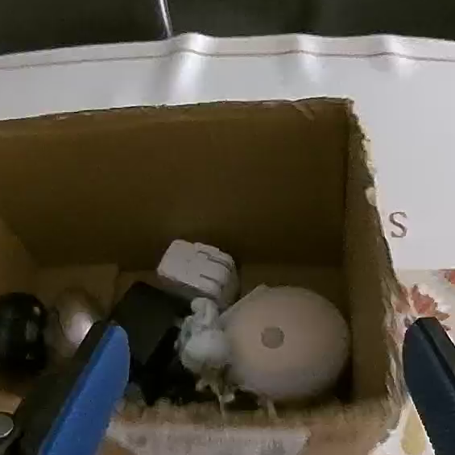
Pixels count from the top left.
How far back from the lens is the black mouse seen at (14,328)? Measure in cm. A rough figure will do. 27 cm
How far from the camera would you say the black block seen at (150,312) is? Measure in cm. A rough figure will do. 30 cm
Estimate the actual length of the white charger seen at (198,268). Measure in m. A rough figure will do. 0.05 m
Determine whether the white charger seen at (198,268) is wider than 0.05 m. no
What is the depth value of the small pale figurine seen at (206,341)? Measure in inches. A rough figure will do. 10 in
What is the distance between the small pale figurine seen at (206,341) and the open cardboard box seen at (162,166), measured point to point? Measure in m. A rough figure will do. 0.10 m
